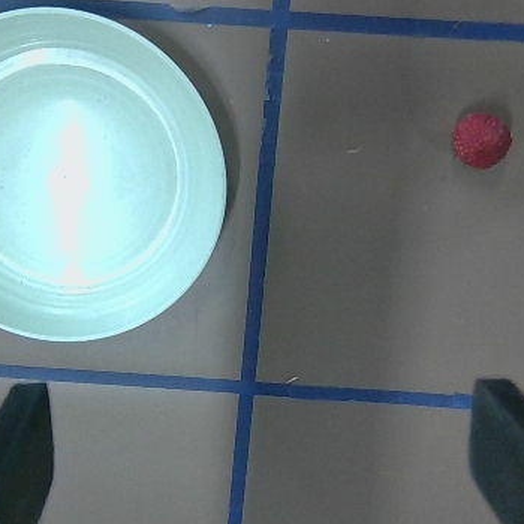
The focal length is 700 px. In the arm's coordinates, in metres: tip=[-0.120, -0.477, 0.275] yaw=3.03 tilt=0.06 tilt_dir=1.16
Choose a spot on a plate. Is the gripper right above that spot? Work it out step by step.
Plate: pixel (56, 159)
Going straight down, the gripper lands at: (247, 168)
Error right in the picture ≈ -0.114 m
Error up in the picture ≈ 0.008 m
Picture right, in the arm's axes = (cos(yaw), sin(yaw)) = (cos(3.03), sin(3.03)) = (-0.994, 0.111)
Picture up, in the arm's axes = (-sin(yaw), cos(yaw)) = (-0.111, -0.994)
Move = error right × picture right + error up × picture up = -0.114 × (-0.994, 0.111) + 0.008 × (-0.111, -0.994) = (0.112, -0.021) m
Goal = tip + move = (-0.120, -0.477) + (0.112, -0.021) = (-0.008, -0.498) m
Length of the move = √(0.112² + (-0.021)²) = 0.114 m
Lined up (within 0.02 m)? 0.114 ≥ 0.02, so no
